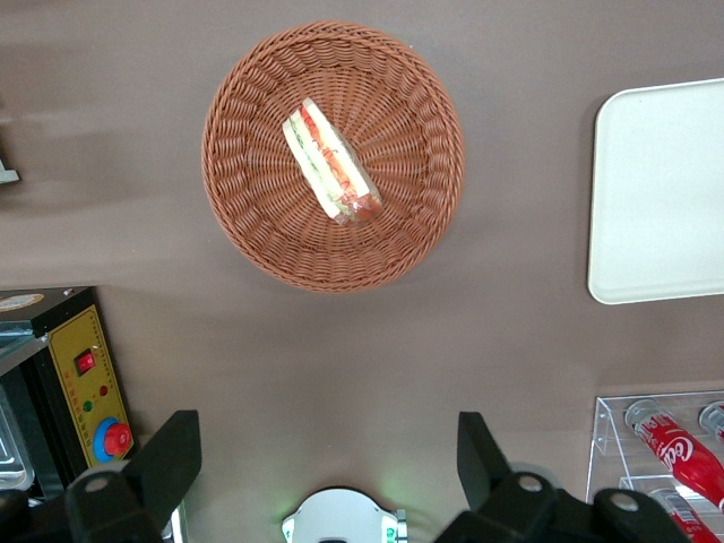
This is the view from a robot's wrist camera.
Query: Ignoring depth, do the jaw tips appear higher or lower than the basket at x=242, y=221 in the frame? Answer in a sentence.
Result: In the frame, the jaw tips appear lower than the basket at x=242, y=221.
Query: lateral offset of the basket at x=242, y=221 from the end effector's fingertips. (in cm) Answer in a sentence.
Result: Taken left-right from the claw, the basket at x=242, y=221 is located 13.3 centimeters to the left.
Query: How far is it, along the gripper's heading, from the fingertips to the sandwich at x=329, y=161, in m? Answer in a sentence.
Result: In the gripper's forward direction, the gap from the tips to the sandwich at x=329, y=161 measures 0.305 meters.
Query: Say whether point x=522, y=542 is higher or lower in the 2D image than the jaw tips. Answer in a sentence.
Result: In the 2D image, point x=522, y=542 appears lower than the jaw tips.
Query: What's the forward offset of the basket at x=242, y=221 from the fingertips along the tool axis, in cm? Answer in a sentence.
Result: The forward offset of the basket at x=242, y=221 from the gripper's fingertips along the approach axis is 37.9 centimeters.
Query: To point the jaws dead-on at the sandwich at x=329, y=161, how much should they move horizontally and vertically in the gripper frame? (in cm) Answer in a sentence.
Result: The in-plane displacement from the gripper axis to the sandwich at x=329, y=161 amounts to 2.2 centimeters to the left and 12.1 centimeters up.
